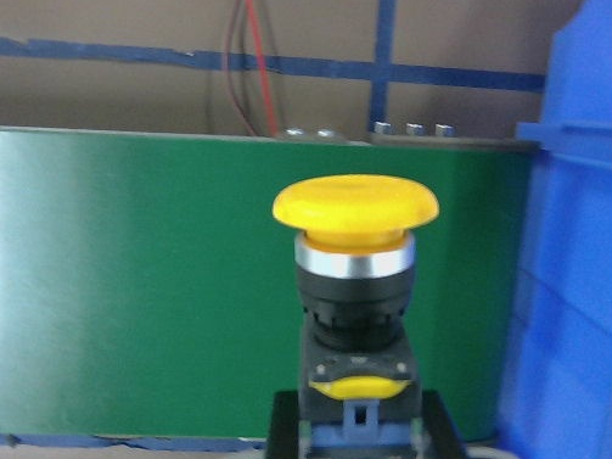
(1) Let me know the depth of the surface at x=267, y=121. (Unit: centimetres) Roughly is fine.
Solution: 32 centimetres.
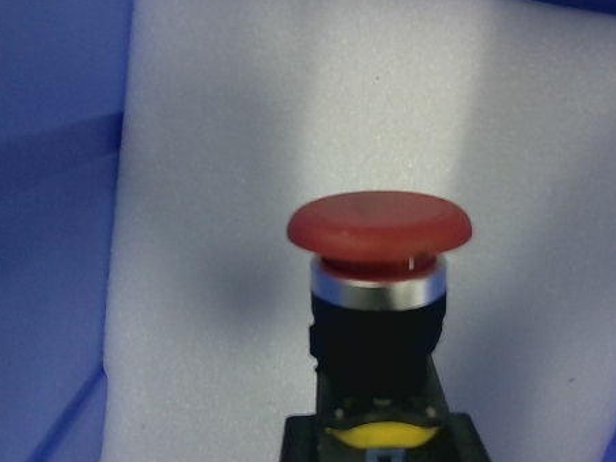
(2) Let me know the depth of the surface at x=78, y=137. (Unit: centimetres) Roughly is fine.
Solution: 17 centimetres.
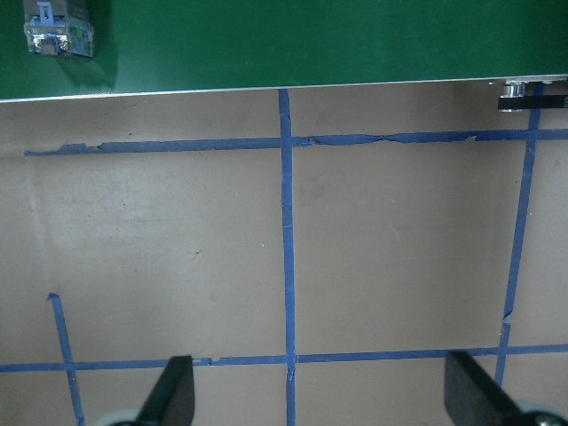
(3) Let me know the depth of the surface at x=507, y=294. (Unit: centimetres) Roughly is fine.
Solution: 44 centimetres.
